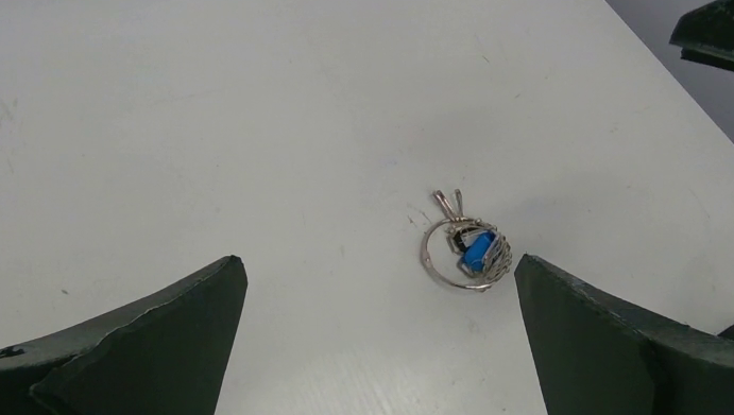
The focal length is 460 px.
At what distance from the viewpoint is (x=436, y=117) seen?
0.538m

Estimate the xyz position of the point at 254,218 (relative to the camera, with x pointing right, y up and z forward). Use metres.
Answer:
(-0.104, -0.010, 0.436)

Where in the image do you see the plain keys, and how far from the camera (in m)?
[481, 253], 0.447 m

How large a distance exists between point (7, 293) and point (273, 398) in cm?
22.3

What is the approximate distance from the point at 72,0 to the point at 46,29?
0.052 m

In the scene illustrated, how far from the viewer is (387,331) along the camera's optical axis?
0.403 meters

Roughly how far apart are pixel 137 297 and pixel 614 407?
0.382m

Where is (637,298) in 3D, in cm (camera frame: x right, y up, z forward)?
(28.2, -9.5, 46.3)

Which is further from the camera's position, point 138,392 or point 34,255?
point 34,255

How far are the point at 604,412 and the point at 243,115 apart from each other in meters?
0.463

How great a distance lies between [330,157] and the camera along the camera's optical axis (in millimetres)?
485

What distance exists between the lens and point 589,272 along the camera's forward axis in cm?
46.9

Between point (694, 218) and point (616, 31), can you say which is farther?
point (616, 31)

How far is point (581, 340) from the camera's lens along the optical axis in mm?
98

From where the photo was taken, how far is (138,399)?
3.41 inches

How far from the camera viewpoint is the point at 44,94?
1.523 feet

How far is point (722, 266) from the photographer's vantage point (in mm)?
503
